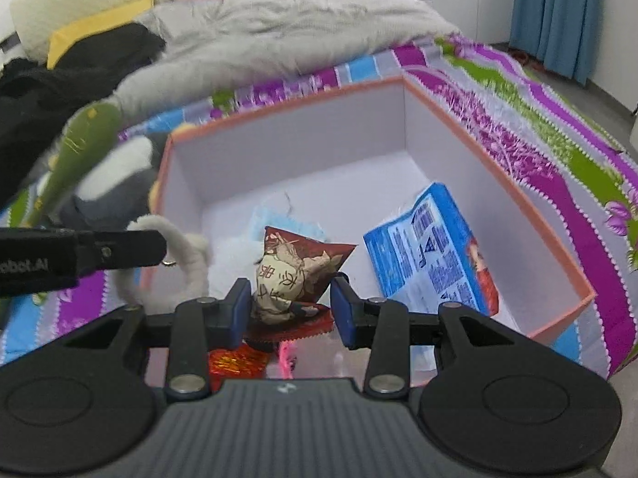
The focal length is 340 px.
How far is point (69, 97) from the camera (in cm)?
61.0
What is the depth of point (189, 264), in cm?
19.4
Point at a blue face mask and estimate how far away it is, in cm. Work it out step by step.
Location: (263, 215)
Endpoints: (249, 223), (312, 223)
Span in pixels = 312 - 249 = 63 px
True span ≈ 7.1 cm
Depth = focal length · true span / span in pixels = 340 · 7.1 / 63 = 38.3 cm
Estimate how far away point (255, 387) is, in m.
0.061
